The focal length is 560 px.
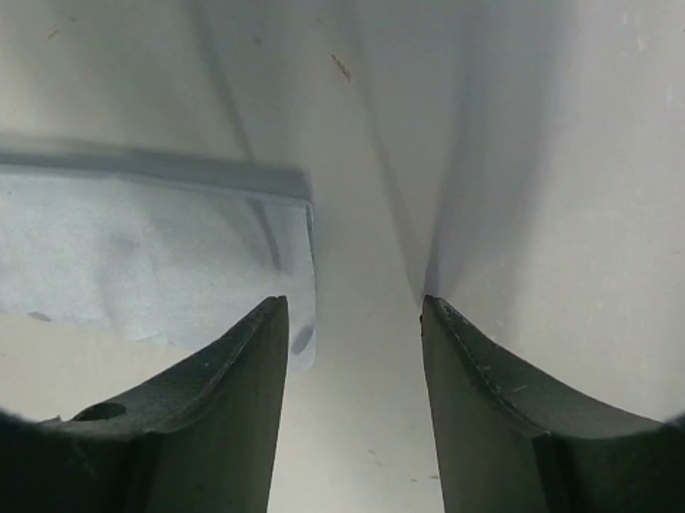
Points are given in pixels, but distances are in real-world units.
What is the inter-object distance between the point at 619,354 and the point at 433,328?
0.189 ft

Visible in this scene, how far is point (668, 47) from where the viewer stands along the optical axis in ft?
0.323

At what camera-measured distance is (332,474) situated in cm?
22.1

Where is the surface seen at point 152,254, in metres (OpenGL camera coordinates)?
(-0.057, 0.001, -0.166)

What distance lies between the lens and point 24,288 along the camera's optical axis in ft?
0.636

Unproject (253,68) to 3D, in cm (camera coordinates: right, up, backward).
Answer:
(-2.0, 4.2, -12.3)

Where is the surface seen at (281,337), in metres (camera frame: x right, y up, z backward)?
(-0.015, -0.020, -0.137)

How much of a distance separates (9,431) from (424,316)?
0.120 meters

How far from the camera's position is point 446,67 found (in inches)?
4.39

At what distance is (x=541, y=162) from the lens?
119 millimetres

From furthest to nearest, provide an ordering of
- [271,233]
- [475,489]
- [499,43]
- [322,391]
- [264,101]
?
[322,391] > [271,233] > [264,101] > [499,43] > [475,489]

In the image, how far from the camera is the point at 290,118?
128mm

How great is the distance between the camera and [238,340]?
111mm

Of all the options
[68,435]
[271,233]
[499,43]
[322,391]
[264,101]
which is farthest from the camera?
[322,391]

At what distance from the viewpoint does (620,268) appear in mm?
130

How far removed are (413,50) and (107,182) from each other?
92 millimetres

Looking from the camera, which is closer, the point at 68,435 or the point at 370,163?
the point at 68,435

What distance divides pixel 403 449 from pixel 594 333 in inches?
3.38

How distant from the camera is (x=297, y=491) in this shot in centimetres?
23.7

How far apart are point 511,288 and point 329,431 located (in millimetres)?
95

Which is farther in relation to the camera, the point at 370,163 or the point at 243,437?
the point at 370,163

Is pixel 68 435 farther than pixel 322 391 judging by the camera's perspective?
No

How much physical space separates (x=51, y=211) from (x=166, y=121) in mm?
56
